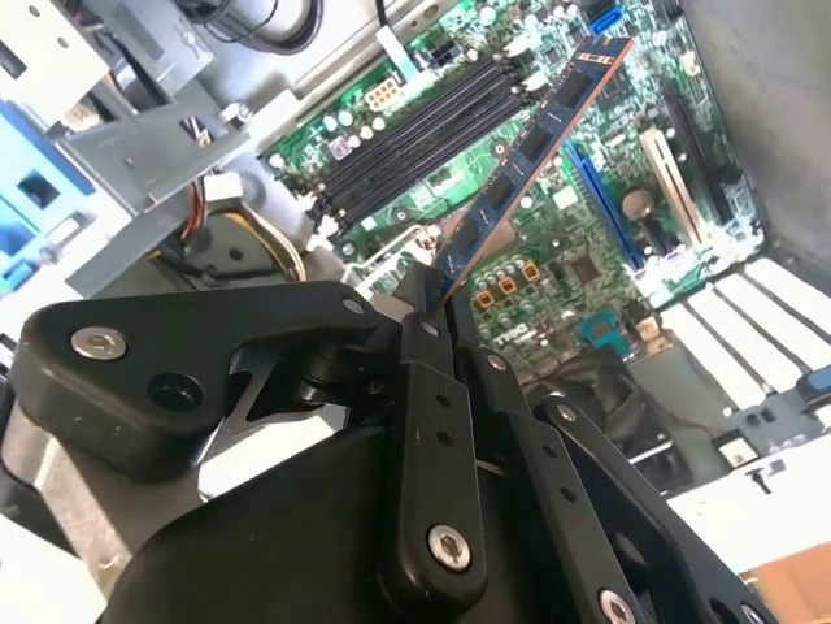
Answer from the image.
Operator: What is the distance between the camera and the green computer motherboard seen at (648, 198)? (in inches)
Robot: Estimated at 12.9 inches.
